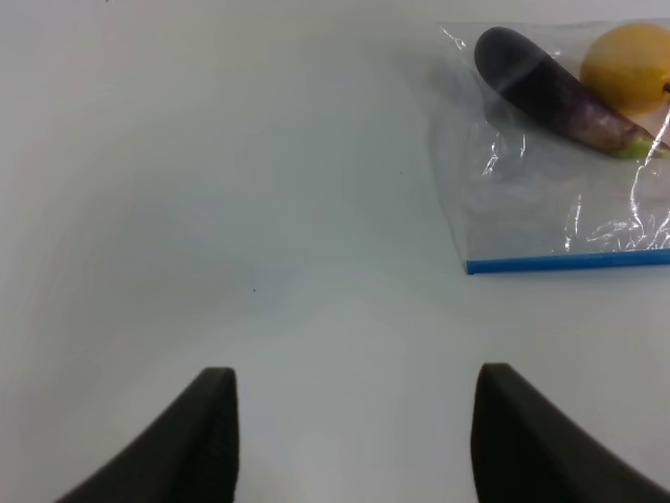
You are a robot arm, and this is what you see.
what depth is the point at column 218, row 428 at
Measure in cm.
10.5
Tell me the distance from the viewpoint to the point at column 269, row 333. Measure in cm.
36.0
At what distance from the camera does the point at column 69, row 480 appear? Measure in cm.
30.7
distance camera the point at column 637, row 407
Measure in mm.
340
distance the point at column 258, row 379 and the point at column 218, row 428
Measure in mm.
242
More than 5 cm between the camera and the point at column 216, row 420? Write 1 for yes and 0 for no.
1
